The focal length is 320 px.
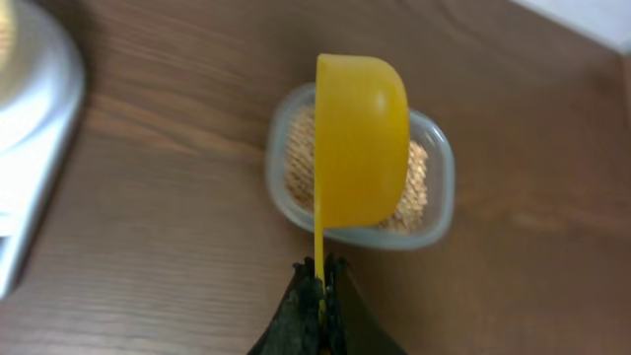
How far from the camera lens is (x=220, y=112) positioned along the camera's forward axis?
30.2 centimetres

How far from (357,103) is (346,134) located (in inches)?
0.40

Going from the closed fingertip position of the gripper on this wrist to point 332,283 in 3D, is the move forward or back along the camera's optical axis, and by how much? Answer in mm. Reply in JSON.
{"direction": "back", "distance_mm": 17}

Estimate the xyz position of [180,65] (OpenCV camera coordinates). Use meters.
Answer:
(-0.123, -0.103, 0.299)

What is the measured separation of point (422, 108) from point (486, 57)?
0.505 feet

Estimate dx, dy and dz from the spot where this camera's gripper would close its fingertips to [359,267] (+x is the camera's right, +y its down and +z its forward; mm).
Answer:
(47, 56, 220)

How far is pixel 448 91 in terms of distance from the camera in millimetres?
408

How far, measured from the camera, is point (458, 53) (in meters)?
0.429

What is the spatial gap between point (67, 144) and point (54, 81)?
0.052 m

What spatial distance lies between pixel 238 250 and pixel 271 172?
9.1cm

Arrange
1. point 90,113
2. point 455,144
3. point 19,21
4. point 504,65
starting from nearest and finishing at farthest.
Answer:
point 19,21 < point 90,113 < point 455,144 < point 504,65

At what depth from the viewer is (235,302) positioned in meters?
0.271

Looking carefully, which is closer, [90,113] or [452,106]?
[90,113]

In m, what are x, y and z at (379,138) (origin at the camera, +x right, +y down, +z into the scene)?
(0.020, -0.011, 0.097)

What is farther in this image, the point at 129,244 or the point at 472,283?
the point at 472,283

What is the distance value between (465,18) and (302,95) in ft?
1.117

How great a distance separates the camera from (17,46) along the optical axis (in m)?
0.216

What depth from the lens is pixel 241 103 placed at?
31.1 centimetres

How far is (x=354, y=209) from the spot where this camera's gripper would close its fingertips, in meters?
0.029

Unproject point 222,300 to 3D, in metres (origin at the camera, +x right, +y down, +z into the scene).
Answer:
(-0.076, 0.105, 0.268)

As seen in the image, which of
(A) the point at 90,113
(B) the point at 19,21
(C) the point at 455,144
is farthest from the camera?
(C) the point at 455,144

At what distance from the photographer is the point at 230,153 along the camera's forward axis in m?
0.297

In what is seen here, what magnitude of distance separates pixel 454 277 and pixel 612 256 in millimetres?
280

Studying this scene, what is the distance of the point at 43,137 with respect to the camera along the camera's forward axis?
23.1cm

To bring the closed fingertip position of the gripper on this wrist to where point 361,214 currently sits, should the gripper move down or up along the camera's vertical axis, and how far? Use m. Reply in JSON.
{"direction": "up", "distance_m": 0.022}

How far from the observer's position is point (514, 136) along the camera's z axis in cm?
43.1
